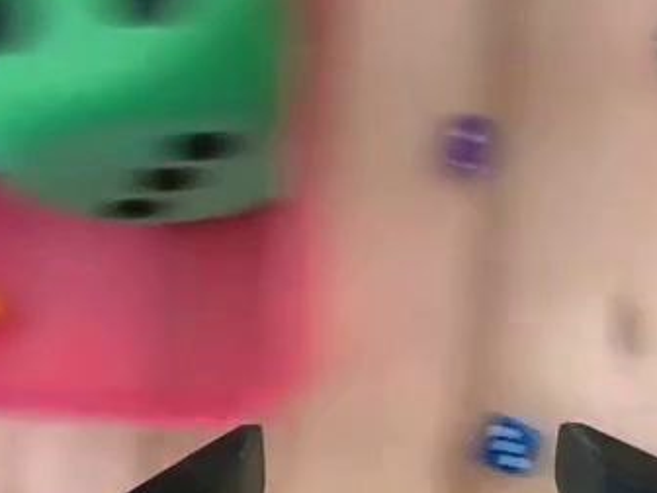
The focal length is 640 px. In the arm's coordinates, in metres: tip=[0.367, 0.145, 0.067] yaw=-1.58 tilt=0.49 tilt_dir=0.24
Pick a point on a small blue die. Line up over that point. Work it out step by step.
Small blue die: at (507, 448)
Going straight down, the gripper lands at: (429, 435)
Error right in the picture ≈ 0.022 m
Error up in the picture ≈ -0.004 m
Picture right, in the arm's axes = (cos(yaw), sin(yaw)) = (cos(-1.58), sin(-1.58)) = (-0.009, -1.000)
Picture up, in the arm's axes = (-sin(yaw), cos(yaw)) = (1.000, -0.009)
Move = error right × picture right + error up × picture up = 0.022 × (-0.009, -1.000) + (-0.004) × (1.000, -0.009) = (-0.004, -0.022) m
Target = tip + move = (0.367, 0.145) + (-0.004, -0.022) = (0.363, 0.123) m
Length of the move = √((-0.004)² + (-0.022)²) = 0.022 m
Lined up before the move (within 0.02 m)? 0.022 ≥ 0.02, so no
